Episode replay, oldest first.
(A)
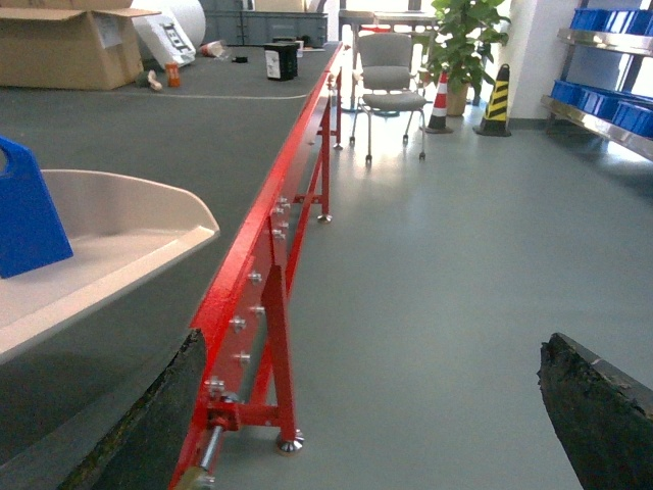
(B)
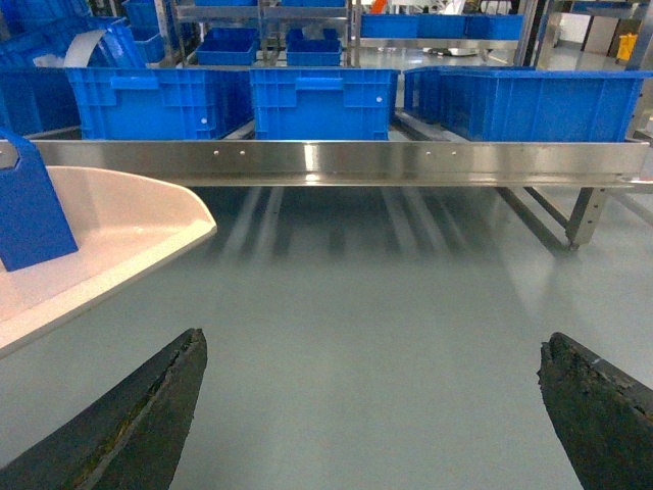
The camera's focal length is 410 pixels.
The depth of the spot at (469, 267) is 114.7 cm.
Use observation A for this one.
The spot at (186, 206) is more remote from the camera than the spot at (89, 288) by 7.1 cm.
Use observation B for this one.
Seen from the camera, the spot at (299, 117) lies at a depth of 90.2 cm.
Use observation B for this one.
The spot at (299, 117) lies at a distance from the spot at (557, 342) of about 87.5 cm.
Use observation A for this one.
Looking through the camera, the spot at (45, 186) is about 27.4 cm away.
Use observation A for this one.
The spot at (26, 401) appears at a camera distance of 33.6 cm.
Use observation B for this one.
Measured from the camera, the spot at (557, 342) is 10.0 cm away.
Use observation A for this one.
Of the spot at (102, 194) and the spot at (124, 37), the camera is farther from the spot at (124, 37).
